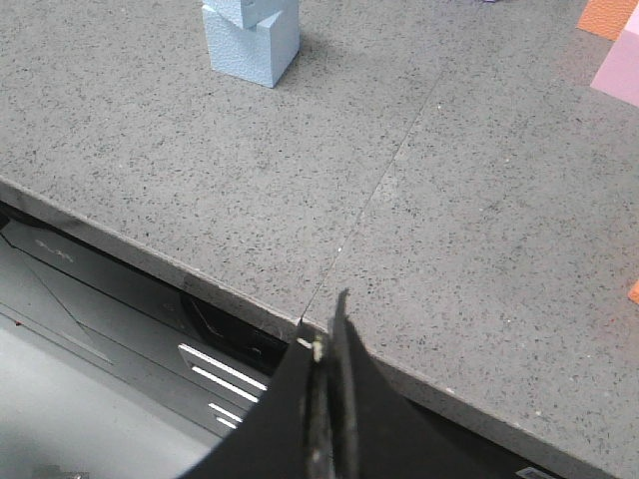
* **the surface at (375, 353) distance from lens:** 28.7cm
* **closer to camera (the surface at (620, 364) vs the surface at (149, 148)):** the surface at (620, 364)
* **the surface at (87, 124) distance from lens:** 38.7cm
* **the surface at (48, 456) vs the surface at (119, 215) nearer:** the surface at (119, 215)
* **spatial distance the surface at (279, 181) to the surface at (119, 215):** 11.3cm
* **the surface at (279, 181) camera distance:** 36.0cm
